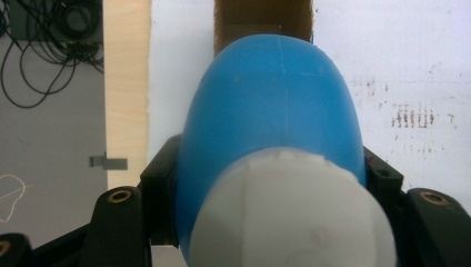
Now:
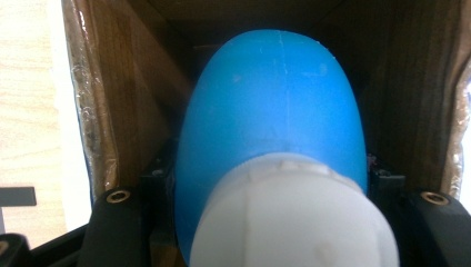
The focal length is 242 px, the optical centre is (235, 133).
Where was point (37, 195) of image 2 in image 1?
[128, 163]
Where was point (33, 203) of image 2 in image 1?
[125, 168]
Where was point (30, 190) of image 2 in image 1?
[124, 161]
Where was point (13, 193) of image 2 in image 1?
[115, 161]
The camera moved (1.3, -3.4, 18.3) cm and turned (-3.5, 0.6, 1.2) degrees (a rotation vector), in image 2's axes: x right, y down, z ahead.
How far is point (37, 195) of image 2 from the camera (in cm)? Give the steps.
Match in image 1: (128, 163)
Lens distortion: small
Corrected for the turn = (128, 163) rotated by (3.5, -0.6, -1.2) degrees = (126, 150)
Disparity in x = 126 − 37 = 89 px
Pixels from centre = 126 − 235 = -109 px
Depth = (focal length × move right − pixels from centre × move ahead) / disparity = (242 × 1.3 − (-109) × 18.3) / 89 = (314.6 − (-1994.7)) / 89 = 2309.3 / 89 = 25.9 cm
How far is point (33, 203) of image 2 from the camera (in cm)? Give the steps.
Match in image 1: (125, 168)
Lens distortion: small
Corrected for the turn = (125, 168) rotated by (3.5, -0.6, -1.2) degrees = (123, 155)
Disparity in x = 123 − 33 = 90 px
Pixels from centre = 123 − 235 = -112 px
Depth = (focal length × move right − pixels from centre × move ahead) / disparity = (242 × 1.3 − (-112) × 18.3) / 90 = (314.6 − (-2049.6)) / 90 = 2364.2 / 90 = 26.3 cm
